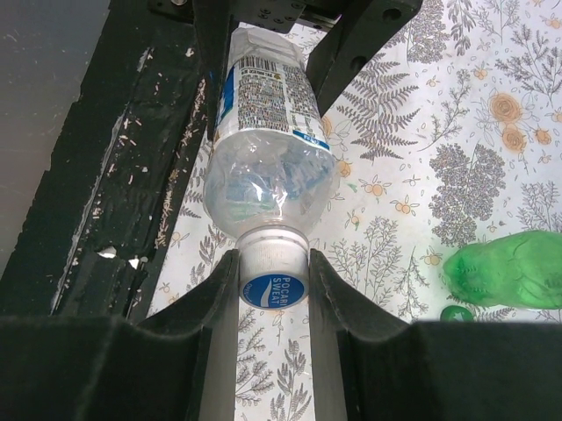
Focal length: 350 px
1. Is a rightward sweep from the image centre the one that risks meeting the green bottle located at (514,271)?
yes
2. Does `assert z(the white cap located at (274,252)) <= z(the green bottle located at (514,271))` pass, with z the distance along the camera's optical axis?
yes
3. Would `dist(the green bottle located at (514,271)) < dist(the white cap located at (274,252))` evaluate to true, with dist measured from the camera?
no
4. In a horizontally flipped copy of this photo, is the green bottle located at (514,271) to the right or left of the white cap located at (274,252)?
left
